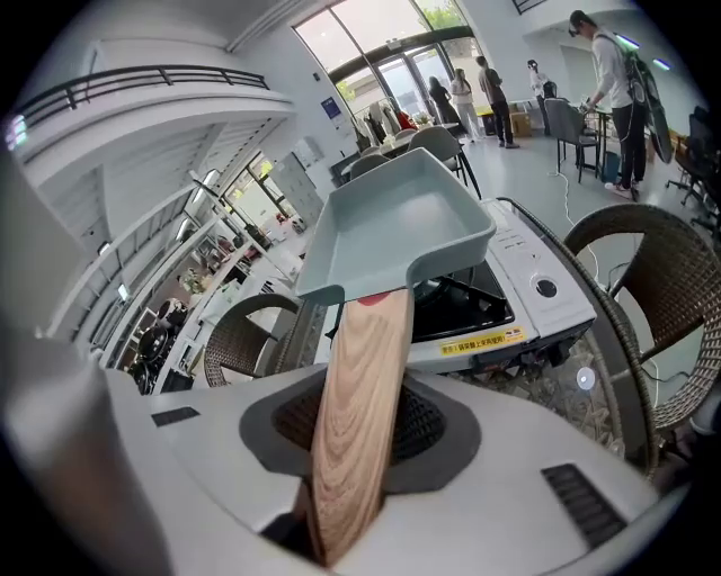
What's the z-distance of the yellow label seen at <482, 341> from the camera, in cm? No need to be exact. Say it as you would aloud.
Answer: Fourteen centimetres.
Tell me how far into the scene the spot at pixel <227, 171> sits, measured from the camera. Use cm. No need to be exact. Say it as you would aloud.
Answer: Three hundred seventy-six centimetres.
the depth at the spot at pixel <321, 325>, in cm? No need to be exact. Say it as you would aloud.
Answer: Forty centimetres.
